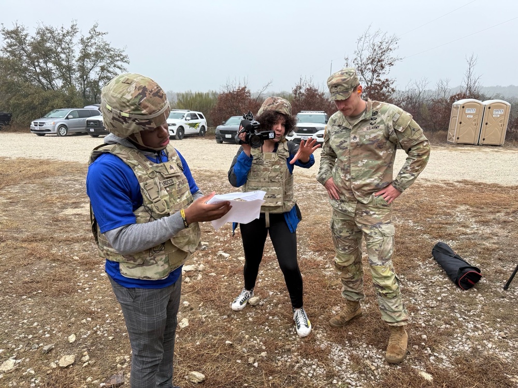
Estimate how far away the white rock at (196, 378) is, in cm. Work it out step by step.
Endpoints: (188, 377), (205, 377)
Physical size ≈ 11.8 cm
Size in pixels = 205 - 188 = 17 px
Focal length ≈ 340 px
Distance from the camera = focal length · physical size / size in pixels = 340 · 11.8 / 17 = 236.0 cm
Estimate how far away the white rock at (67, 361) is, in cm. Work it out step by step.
Endpoints: (58, 361), (74, 361)
Physical size ≈ 11.8 cm
Size in pixels = 74 - 58 = 16 px
Distance from the camera = focal length · physical size / size in pixels = 340 · 11.8 / 16 = 250.8 cm
